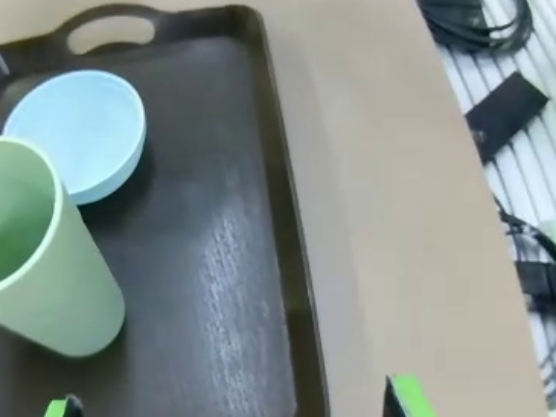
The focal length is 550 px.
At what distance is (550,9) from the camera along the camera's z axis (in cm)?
73.8

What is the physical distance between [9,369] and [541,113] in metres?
0.642

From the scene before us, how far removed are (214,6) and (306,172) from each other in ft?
0.700

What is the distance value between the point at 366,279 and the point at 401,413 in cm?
27.8

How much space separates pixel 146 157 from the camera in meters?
0.436

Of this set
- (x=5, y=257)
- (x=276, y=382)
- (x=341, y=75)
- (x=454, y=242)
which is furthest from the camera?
(x=341, y=75)

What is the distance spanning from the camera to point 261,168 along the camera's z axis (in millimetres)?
432

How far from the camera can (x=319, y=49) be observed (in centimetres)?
49.7

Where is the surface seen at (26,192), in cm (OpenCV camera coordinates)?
(-14.0, -0.9, 28.8)

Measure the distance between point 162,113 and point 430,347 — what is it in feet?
0.934

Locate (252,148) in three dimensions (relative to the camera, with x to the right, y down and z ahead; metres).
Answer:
(-0.020, -0.048, 0.441)

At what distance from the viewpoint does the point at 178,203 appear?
417 millimetres

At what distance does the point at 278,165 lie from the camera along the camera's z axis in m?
0.413

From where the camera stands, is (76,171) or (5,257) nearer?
(5,257)

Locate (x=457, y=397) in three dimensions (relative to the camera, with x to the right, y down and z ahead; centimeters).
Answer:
(12.6, 12.8, 35.4)

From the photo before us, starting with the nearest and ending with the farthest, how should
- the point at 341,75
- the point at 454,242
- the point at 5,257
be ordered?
the point at 5,257 < the point at 454,242 < the point at 341,75

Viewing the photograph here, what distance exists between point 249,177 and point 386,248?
11.8cm

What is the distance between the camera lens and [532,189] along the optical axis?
59.3 cm

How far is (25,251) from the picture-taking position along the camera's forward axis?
1.071 ft

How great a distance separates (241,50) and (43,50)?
19.0 centimetres

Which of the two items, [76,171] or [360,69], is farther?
[360,69]

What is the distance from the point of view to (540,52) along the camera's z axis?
695mm

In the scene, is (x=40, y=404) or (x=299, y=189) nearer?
(x=40, y=404)
